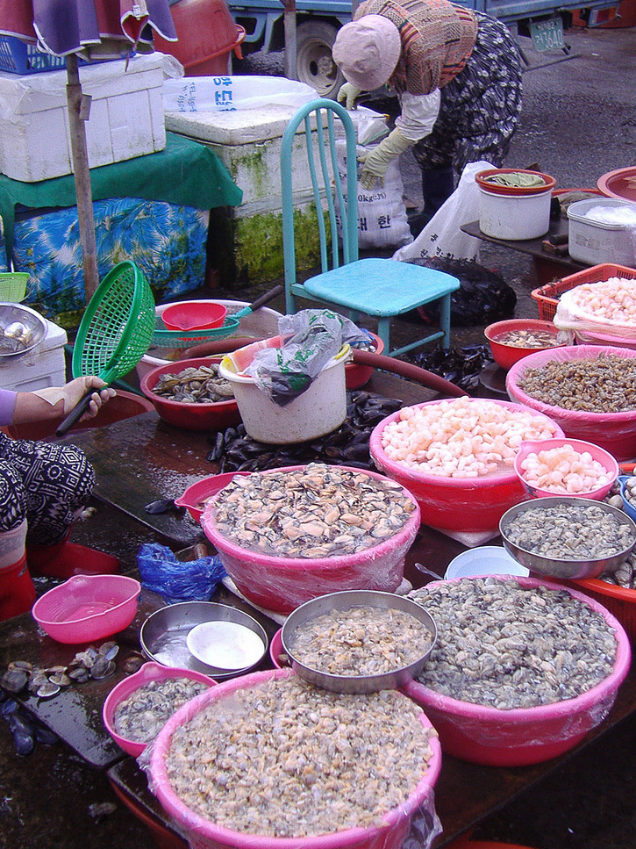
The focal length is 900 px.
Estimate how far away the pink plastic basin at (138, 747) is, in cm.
203.9
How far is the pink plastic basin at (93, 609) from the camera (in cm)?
241.0
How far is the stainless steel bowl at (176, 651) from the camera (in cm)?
224.8
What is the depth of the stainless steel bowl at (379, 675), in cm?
191.9
